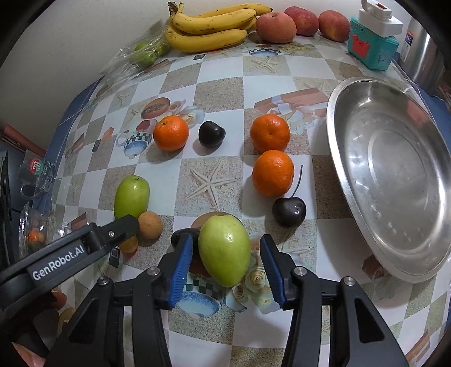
Input: For someone standing across from the camera and looking straight back at it, is the green fruit at (224, 242) to the right or left of the small brown round fruit at (151, 226)?
Output: left
Input: Which would survive longer if the image were gradually cropped from the left: the small brown round fruit at (151, 226) or the green fruit at (224, 242)?
Output: the green fruit
